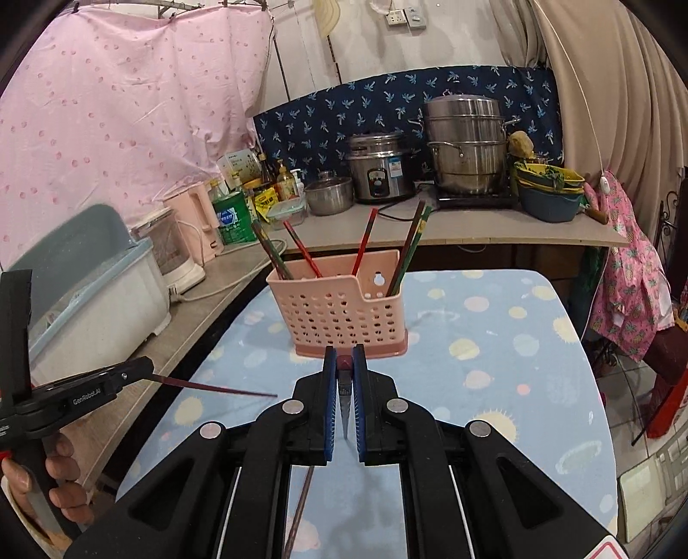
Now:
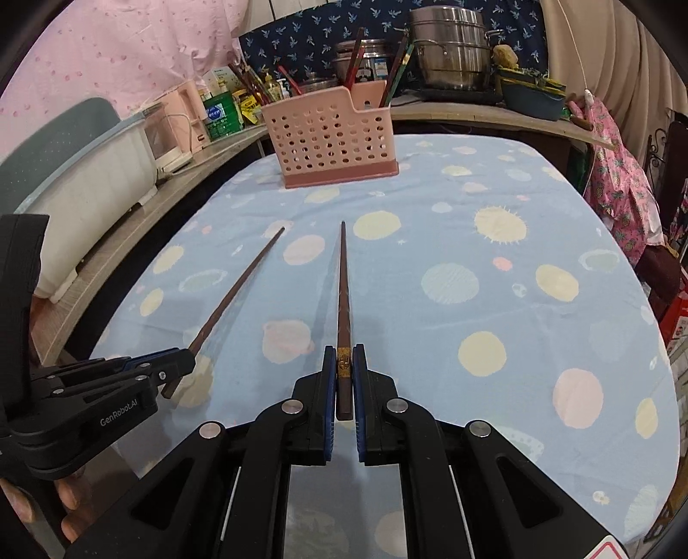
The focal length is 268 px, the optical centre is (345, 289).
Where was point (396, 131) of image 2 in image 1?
[409, 255]
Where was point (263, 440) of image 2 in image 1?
on the gripper
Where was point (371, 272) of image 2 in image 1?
[368, 489]
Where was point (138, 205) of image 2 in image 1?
[153, 335]
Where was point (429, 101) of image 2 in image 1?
[444, 210]
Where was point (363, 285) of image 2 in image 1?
[360, 500]
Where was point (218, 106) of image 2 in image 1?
[230, 211]
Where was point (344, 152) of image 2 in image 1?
[353, 334]
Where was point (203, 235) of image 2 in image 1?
[220, 396]
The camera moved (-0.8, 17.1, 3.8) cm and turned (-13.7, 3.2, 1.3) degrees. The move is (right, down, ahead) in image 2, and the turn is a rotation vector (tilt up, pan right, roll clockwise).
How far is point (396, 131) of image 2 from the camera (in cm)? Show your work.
Match in image 1: (409, 255)
Lens distortion: too large to triangulate
Depth by eye ≈ 62.7 cm
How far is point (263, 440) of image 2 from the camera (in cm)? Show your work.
Match in image 1: it moves with the camera, so can't triangulate
Depth by eye ≈ 5.8 cm
